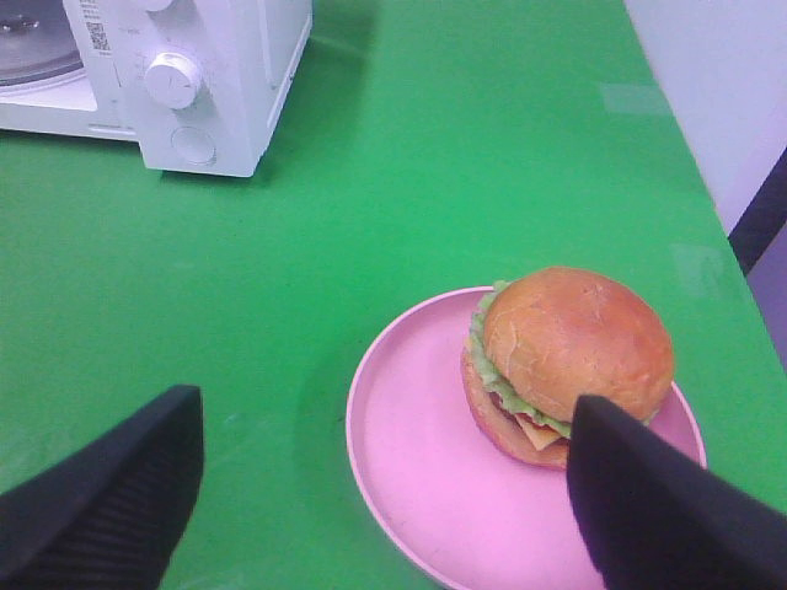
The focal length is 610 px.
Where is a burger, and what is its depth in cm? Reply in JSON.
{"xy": [569, 360], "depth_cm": 31.1}
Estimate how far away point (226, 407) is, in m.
0.39
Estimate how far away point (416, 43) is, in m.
0.70
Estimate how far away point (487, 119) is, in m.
0.61
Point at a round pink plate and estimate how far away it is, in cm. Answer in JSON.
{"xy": [418, 467], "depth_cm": 36.8}
